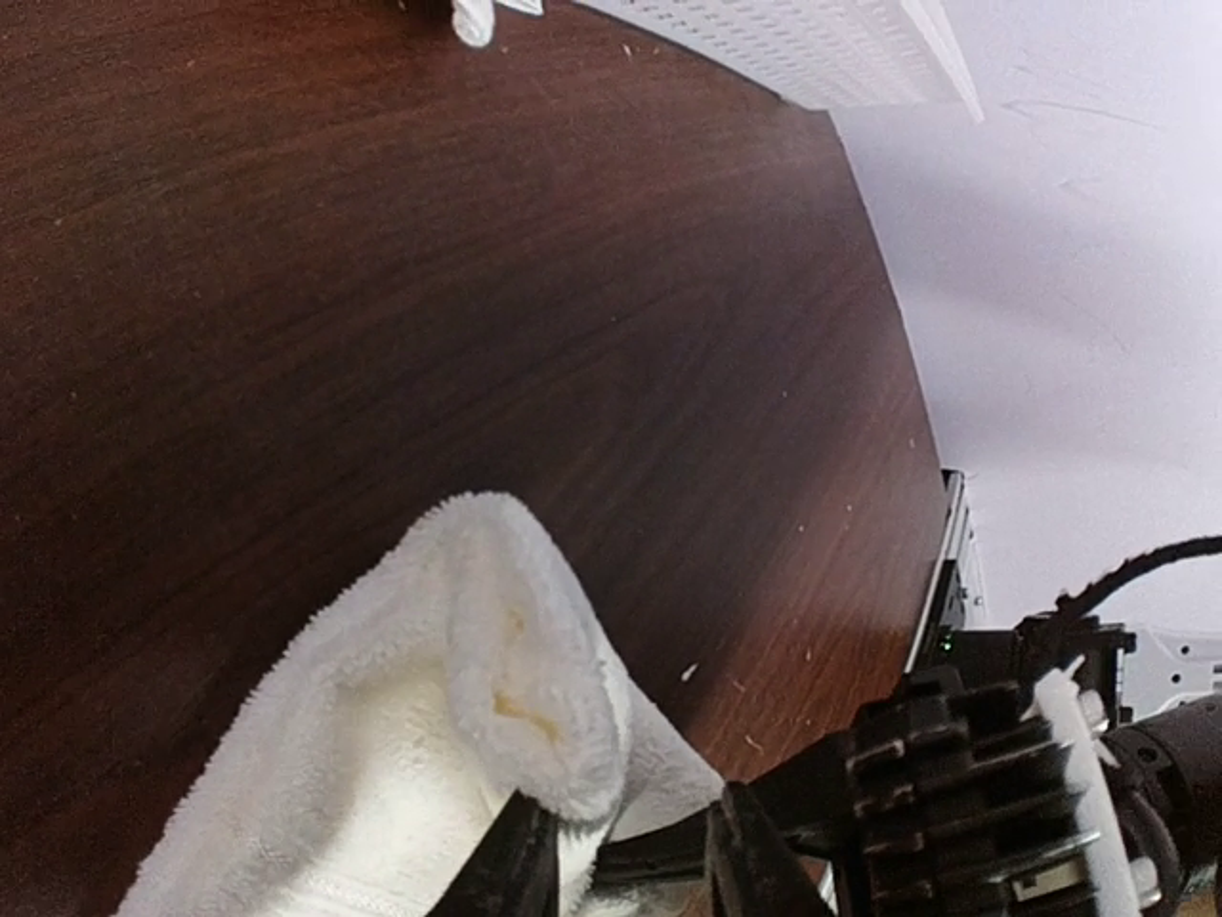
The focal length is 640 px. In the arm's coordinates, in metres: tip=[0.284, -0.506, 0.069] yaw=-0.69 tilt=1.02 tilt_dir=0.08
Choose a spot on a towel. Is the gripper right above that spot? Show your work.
Towel: at (461, 679)
Going straight down, the gripper lands at: (487, 768)
Gap right in the picture ≈ -0.005 m
Gap up in the picture ≈ 0.018 m
Picture right, in the arm's axes = (cos(yaw), sin(yaw)) = (cos(-0.69), sin(-0.69)) = (0.771, -0.637)
Picture up, in the arm's axes = (-sin(yaw), cos(yaw)) = (0.637, 0.771)
Move = gap right * picture right + gap up * picture up = -0.005 * (0.771, -0.637) + 0.018 * (0.637, 0.771) = (0.008, 0.017) m
New position = tip + move = (0.284, -0.506) + (0.008, 0.017) = (0.292, -0.489) m
Distance to move = sqrt(0.008^2 + 0.017^2) = 0.019 m
Lined up (within 0.02 m)? 0.019 < 0.02, so yes
